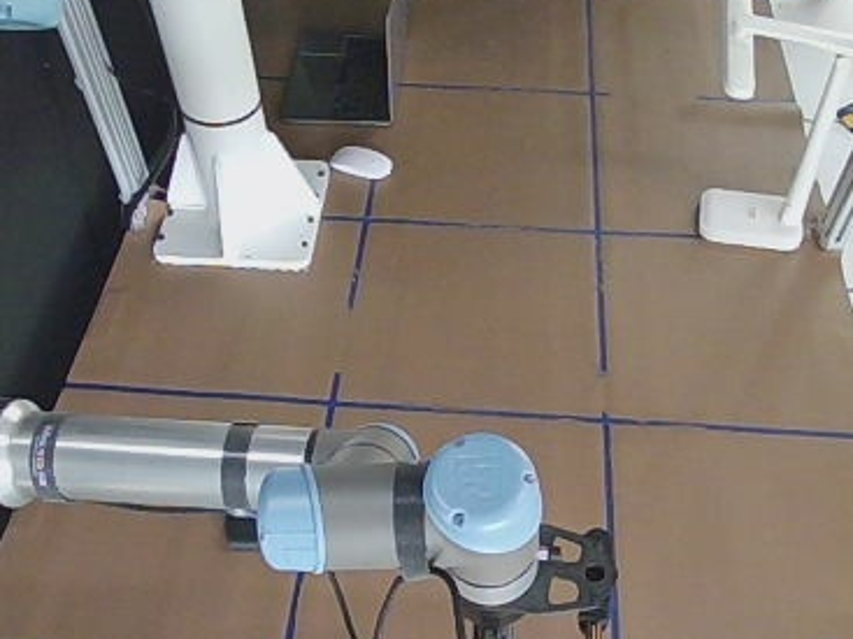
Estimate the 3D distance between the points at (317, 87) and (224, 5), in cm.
56.8
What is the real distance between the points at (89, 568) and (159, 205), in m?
0.668
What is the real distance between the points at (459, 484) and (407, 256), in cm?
94.0
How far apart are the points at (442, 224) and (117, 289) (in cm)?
54.8
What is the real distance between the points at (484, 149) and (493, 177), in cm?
7.6
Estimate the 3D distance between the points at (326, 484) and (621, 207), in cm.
108.4
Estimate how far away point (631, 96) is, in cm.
169.8
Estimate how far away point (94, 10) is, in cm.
120.5
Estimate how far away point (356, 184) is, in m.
1.532
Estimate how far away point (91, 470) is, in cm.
71.5
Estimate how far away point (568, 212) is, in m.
1.500
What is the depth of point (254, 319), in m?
1.347
